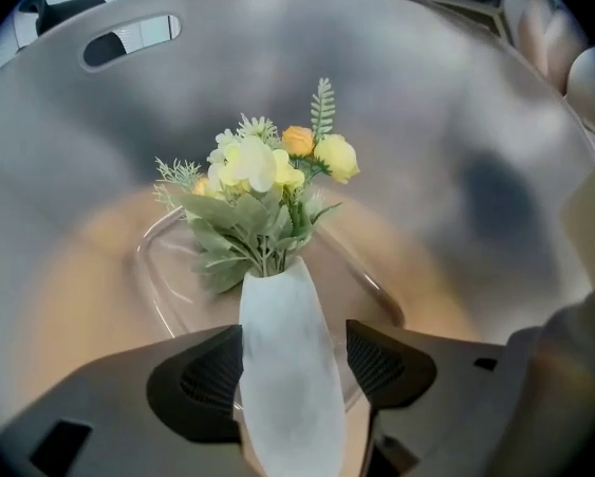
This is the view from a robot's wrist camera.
the surface at x=185, y=243 camera depth	17 cm
distance the surface at x=196, y=133 to the surface at x=172, y=132	5 cm
nearer of the surface at x=394, y=290 and the surface at x=180, y=299	the surface at x=180, y=299
the surface at x=172, y=132 depth	23 cm
the surface at x=405, y=208 camera depth	26 cm
depth of the surface at x=196, y=133	24 cm
lens-to-surface at x=419, y=282 distance	22 cm
the surface at x=394, y=290 to the surface at x=405, y=208 straight line	15 cm
